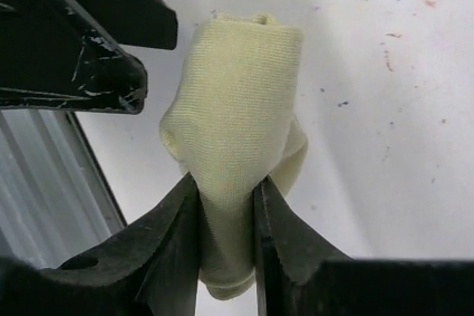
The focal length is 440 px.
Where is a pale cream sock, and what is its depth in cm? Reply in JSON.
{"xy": [231, 131], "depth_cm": 11.4}
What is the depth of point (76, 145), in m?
0.33
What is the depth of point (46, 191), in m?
0.34
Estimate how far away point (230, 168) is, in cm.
11.6
